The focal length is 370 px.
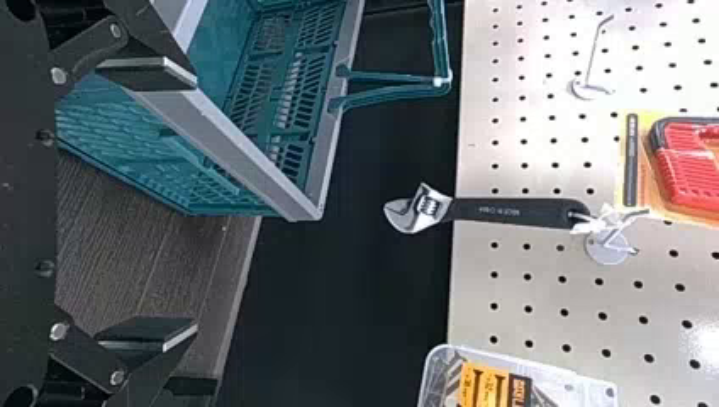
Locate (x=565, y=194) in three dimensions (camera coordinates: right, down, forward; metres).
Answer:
(0.202, -0.008, 0.370)

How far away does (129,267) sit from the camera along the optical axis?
1.258 ft

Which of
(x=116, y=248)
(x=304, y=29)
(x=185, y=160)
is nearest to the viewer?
(x=185, y=160)

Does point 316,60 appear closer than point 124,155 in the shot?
No

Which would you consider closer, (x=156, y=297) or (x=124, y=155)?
(x=124, y=155)

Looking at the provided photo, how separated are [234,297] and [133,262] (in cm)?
16.8

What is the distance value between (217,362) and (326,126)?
1.140 feet

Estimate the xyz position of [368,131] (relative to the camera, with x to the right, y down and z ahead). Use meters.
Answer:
(0.005, -0.105, 0.549)

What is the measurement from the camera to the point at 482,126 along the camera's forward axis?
42.9 cm

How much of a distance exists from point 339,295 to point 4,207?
0.418 metres

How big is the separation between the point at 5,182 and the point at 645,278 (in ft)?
1.330

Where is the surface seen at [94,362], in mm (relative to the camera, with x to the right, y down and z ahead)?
(-64, 38, 86)

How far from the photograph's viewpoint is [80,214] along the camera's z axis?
1.131 ft

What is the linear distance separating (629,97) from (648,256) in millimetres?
177

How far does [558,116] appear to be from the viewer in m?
0.405

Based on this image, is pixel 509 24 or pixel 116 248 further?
pixel 509 24

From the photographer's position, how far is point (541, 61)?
1.450 feet

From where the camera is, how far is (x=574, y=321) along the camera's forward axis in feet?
1.053

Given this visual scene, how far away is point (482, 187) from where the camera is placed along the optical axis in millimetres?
398

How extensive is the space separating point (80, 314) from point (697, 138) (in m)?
0.566

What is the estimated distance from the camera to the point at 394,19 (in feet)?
2.101

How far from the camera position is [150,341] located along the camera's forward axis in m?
0.115

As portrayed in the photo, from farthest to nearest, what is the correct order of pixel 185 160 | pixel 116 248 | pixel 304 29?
pixel 304 29 > pixel 116 248 > pixel 185 160
